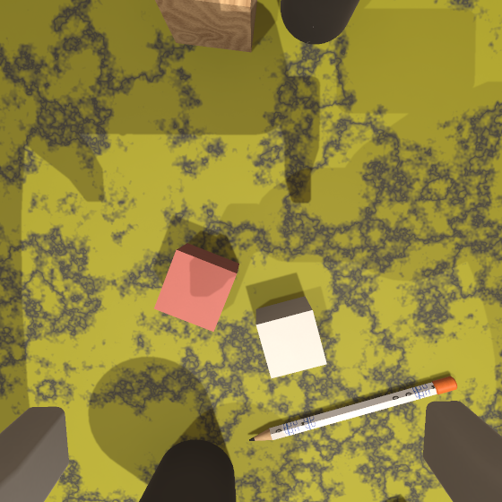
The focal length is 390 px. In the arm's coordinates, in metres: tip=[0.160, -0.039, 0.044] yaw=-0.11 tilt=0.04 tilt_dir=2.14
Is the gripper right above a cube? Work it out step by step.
Cube: pixel (289, 337)
Going straight down, the gripper lands at: (251, 303)
Offset right in the image ≈ 0.020 m
Offset up in the image ≈ -0.011 m
Image right, in the arm's axes = (cos(yaw), sin(yaw)) = (cos(-0.11), sin(-0.11)) = (0.994, -0.110)
Image up, in the arm's axes = (-sin(yaw), cos(yaw)) = (0.110, 0.994)
Move = offset right · image right + offset up · image up = 0.020 · (0.994, -0.110) + (-0.011) · (0.110, 0.994) = (0.019, -0.013) m
New position = tip + move = (0.160, -0.039) + (0.019, -0.013) = (0.179, -0.052) m
Distance to move = √(0.019² + (-0.013)²) = 0.023 m
Lined up (within 0.02 m)? 0.023 ≥ 0.02, so no
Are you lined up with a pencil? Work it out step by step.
Pencil: pixel (359, 409)
Going straight down, the gripper lands at: (251, 303)
Offset right in the image ≈ 0.063 m
Offset up in the image ≈ -0.063 m
Image right, in the arm's axes = (cos(yaw), sin(yaw)) = (cos(-0.11), sin(-0.11)) = (0.994, -0.110)
Image up, in the arm's axes = (-sin(yaw), cos(yaw)) = (0.110, 0.994)
Move = offset right · image right + offset up · image up = 0.063 · (0.994, -0.110) + (-0.063) · (0.110, 0.994) = (0.056, -0.070) m
New position = tip + move = (0.160, -0.039) + (0.056, -0.070) = (0.216, -0.109) m
Distance to move = √(0.056² + (-0.070)²) = 0.090 m
Lined up (within 0.02 m)? 0.090 ≥ 0.02, so no
